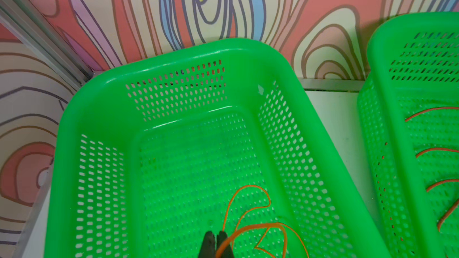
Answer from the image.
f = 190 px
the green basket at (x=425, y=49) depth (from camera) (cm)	25
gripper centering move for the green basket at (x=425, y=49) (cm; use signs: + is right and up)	+28, +7
